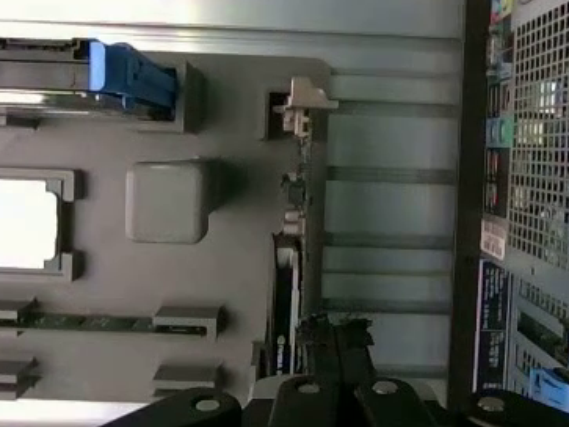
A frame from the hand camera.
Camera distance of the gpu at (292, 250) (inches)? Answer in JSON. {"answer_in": 11.7}
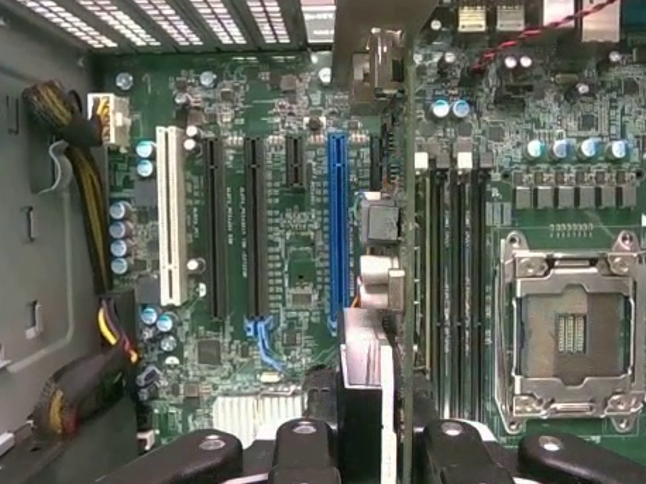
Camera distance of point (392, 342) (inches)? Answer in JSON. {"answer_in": 5.3}
